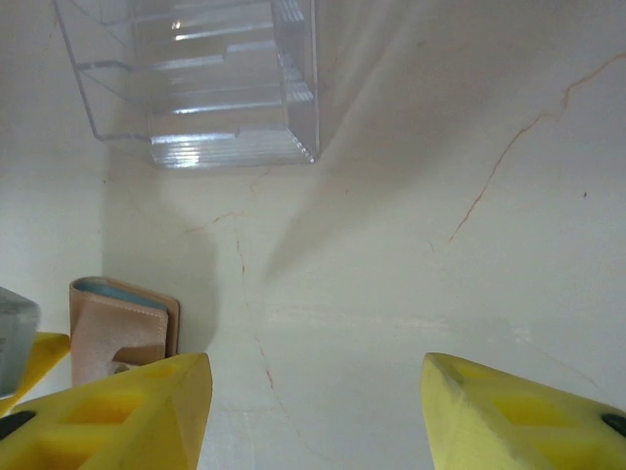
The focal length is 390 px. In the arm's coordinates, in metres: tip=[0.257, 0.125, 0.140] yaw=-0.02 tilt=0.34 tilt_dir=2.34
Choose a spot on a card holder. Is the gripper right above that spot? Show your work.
Card holder: pixel (124, 323)
Spot straight below the gripper: (371, 246)
Error right in the picture ≈ -0.155 m
Error up in the picture ≈ -0.059 m
Picture right, in the arm's axes = (cos(yaw), sin(yaw)) = (cos(-0.02), sin(-0.02)) = (1.000, -0.020)
Picture up, in the arm's axes = (-sin(yaw), cos(yaw)) = (0.020, 1.000)
Move = error right * picture right + error up * picture up = -0.155 * (1.000, -0.020) + (-0.059) * (0.020, 1.000) = (-0.156, -0.056) m
Goal = tip + move = (0.257, 0.125) + (-0.156, -0.056) = (0.101, 0.069) m
Distance to move = sqrt((-0.156)^2 + (-0.056)^2) = 0.166 m
Lined up (within 0.02 m)? 0.166 >= 0.02, so no
